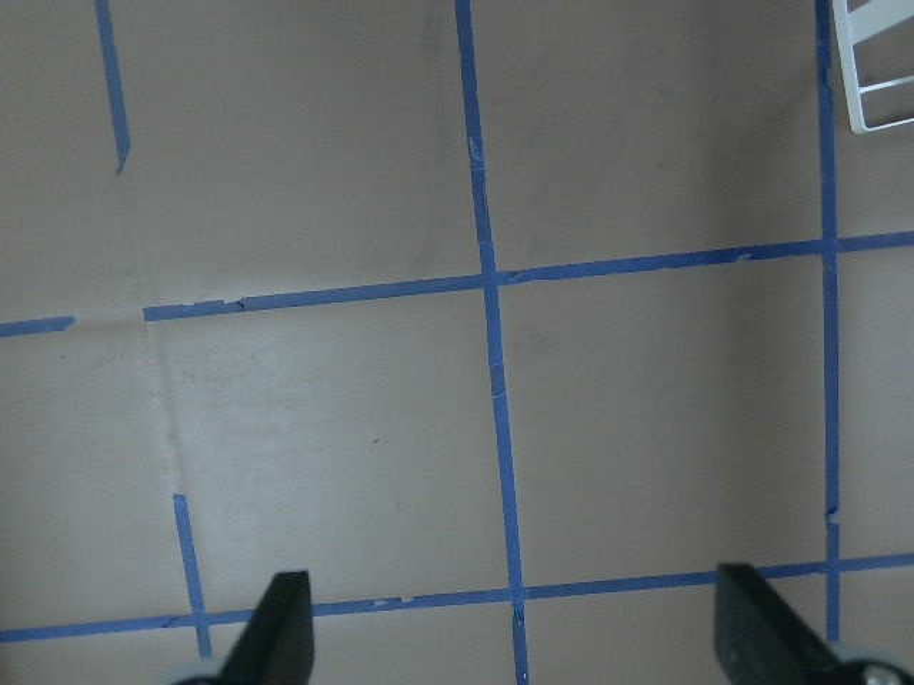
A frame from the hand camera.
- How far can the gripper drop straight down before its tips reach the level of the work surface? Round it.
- The drop is 13 inches.
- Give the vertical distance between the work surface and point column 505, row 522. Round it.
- Its height is 0 inches.
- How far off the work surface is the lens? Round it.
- The camera is at 19 inches.
